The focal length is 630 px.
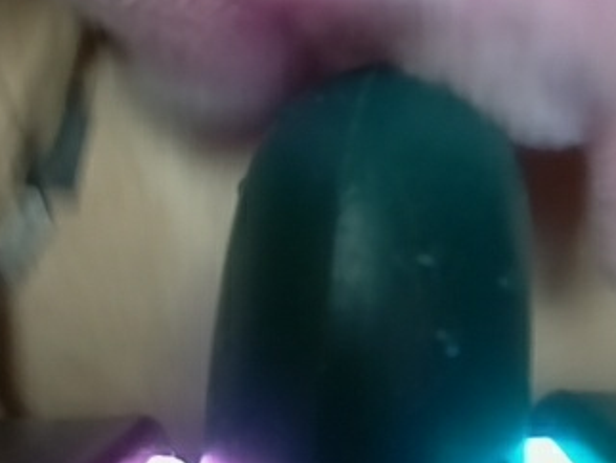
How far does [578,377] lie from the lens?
0.306 ft

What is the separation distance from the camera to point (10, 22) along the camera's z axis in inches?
3.73

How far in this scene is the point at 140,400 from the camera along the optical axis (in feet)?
0.31

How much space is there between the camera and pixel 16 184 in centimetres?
9.4

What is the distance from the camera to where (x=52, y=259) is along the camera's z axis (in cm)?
9.4

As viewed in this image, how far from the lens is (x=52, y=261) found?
94mm

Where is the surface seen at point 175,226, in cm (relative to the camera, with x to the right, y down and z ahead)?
(-2.0, -0.1, 9.4)

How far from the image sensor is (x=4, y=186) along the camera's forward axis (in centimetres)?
9.4

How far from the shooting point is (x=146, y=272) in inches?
3.69

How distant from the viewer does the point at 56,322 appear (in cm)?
9.4
